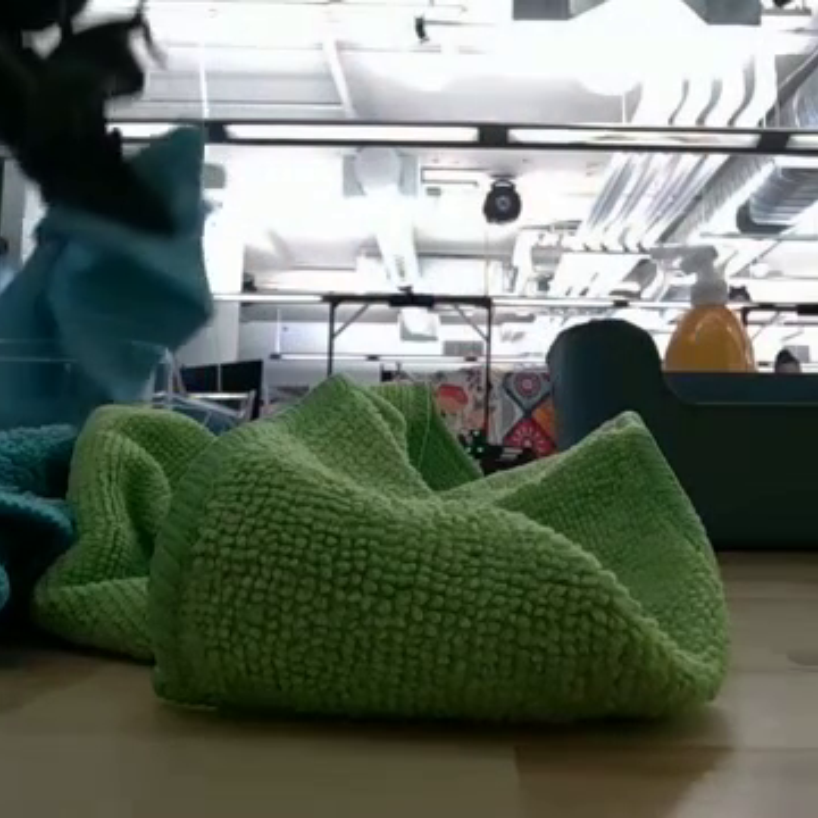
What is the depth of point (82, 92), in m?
0.436
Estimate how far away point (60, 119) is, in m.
0.431
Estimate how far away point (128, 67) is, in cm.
51.1
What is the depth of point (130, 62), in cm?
51.2
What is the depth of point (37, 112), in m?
0.426
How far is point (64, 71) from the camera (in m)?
0.432
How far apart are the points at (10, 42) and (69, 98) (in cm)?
9.8
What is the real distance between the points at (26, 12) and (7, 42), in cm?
3.4
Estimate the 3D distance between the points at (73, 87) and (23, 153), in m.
0.083
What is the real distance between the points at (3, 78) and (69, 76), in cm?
7.8
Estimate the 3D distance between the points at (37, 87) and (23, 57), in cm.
8.9
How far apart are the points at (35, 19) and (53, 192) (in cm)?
12.6
